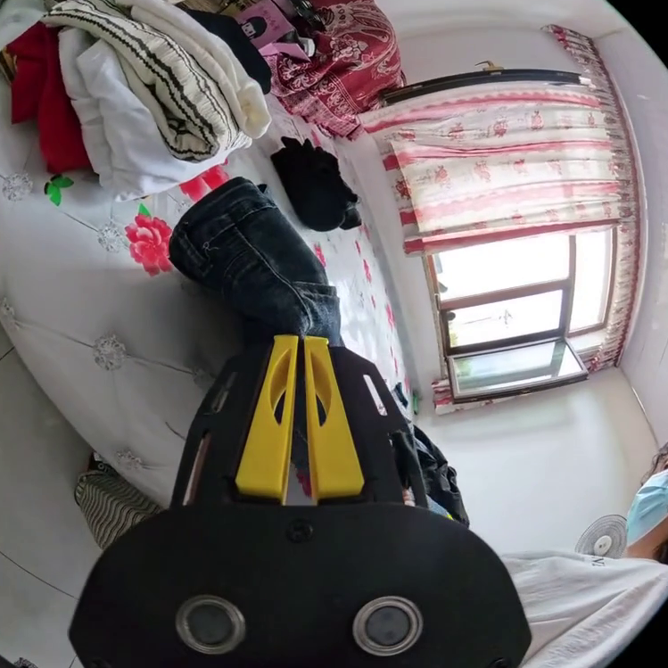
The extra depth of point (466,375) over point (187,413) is 260.9 centimeters.
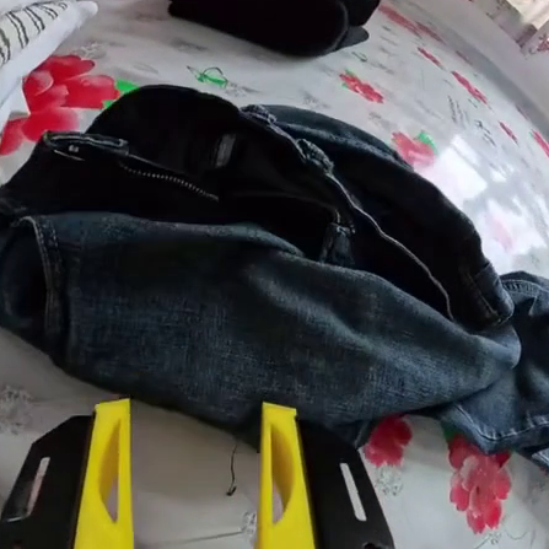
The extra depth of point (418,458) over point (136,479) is 12.3 centimeters.
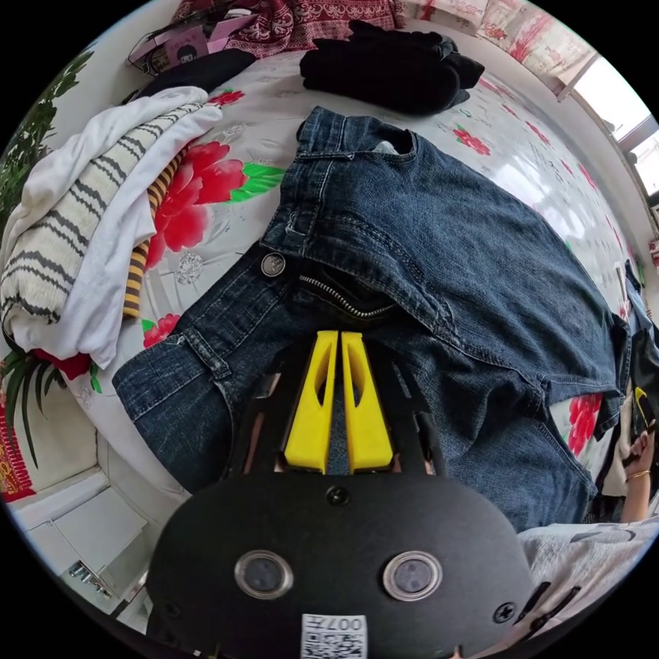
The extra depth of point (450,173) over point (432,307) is 4.7 centimeters.
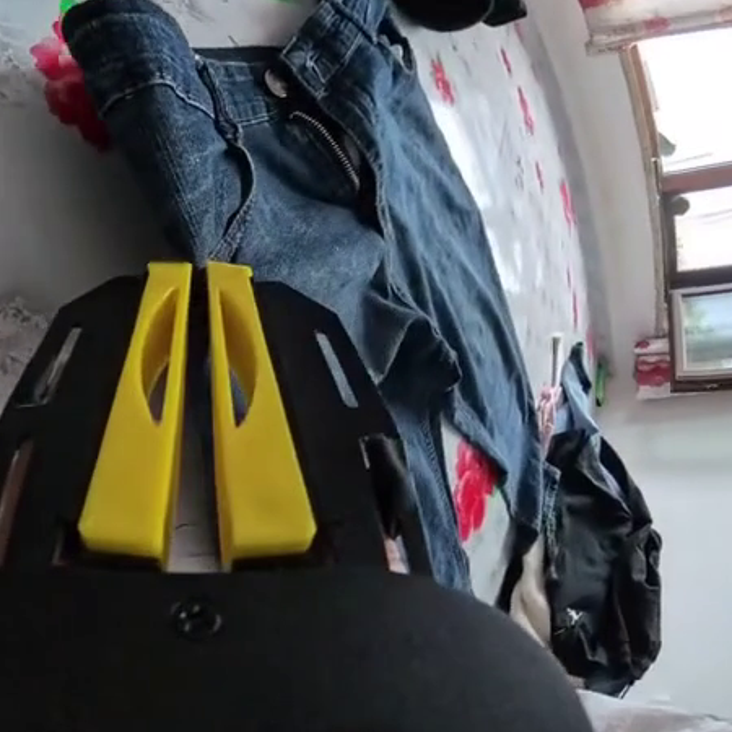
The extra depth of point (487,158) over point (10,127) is 70.8 centimeters.
